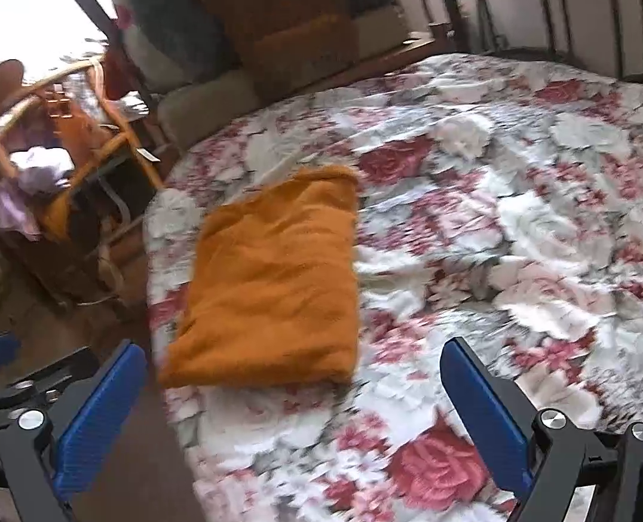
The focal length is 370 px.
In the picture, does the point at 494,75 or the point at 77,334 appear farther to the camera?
the point at 77,334

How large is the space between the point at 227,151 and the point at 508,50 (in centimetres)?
90.7

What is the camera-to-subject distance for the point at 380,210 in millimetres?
363

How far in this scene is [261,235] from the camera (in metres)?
0.33

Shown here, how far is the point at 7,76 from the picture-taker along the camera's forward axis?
52.9cm

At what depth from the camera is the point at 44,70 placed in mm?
811

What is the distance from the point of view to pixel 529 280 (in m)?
0.27

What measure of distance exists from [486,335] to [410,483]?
0.395 feet

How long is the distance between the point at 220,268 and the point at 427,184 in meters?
0.22

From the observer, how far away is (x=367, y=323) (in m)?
0.29

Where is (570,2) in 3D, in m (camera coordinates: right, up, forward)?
(0.661, 0.640, 0.598)

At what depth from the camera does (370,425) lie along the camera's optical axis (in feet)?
0.72

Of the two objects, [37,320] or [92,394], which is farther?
[37,320]

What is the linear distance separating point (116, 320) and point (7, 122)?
656mm

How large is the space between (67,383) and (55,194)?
0.89 meters

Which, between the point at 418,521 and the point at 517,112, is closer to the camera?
the point at 418,521

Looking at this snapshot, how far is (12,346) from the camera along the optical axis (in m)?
0.18

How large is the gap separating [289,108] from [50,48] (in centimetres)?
108.7

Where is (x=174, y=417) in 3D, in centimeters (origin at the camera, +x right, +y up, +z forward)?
(-12.8, -14.1, 28.6)

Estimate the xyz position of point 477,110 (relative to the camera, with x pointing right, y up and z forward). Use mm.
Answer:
(187, 174, 379)

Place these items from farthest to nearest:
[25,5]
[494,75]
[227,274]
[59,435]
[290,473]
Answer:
[25,5] > [494,75] > [227,274] > [290,473] > [59,435]

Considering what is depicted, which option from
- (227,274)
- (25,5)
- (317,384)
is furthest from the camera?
(25,5)

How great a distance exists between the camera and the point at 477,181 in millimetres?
338
